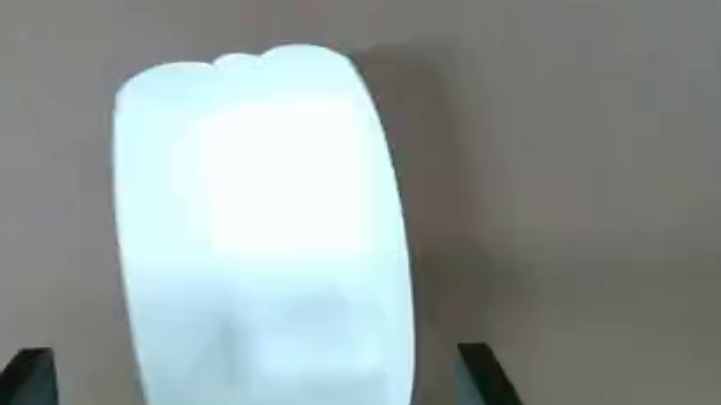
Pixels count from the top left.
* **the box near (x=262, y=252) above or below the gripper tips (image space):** above
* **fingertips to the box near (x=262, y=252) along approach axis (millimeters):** 105
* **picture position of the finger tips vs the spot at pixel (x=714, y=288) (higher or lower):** lower
